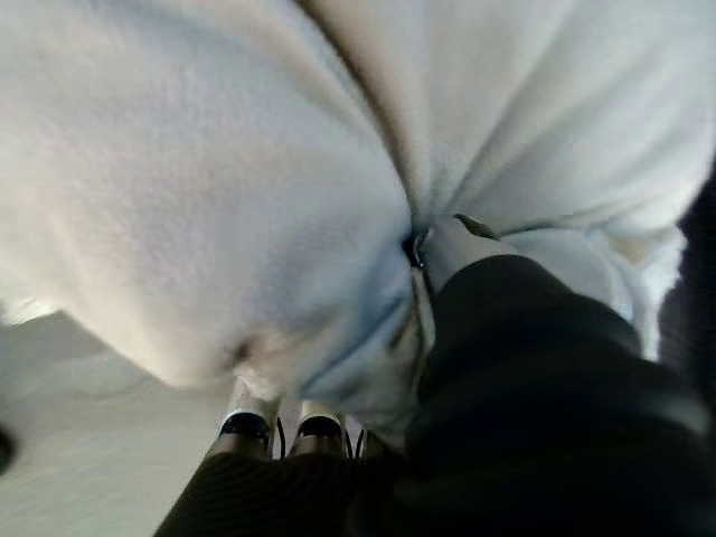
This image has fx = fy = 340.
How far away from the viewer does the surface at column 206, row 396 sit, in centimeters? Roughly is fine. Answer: roughly 48 centimeters
